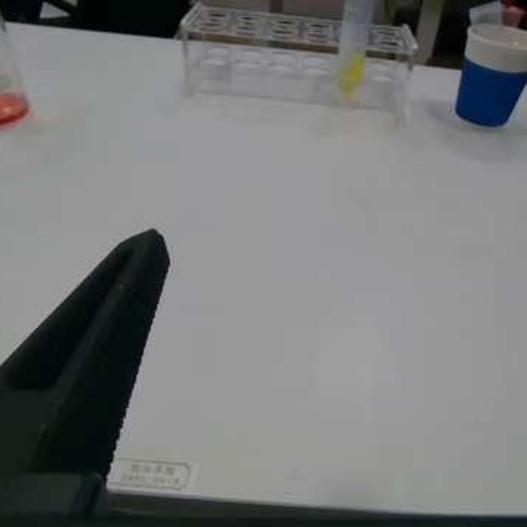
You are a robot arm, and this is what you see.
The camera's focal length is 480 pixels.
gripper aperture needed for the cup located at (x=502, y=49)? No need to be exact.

6 cm

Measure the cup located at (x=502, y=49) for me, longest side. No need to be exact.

10 cm

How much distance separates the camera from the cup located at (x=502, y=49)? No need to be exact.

44 cm

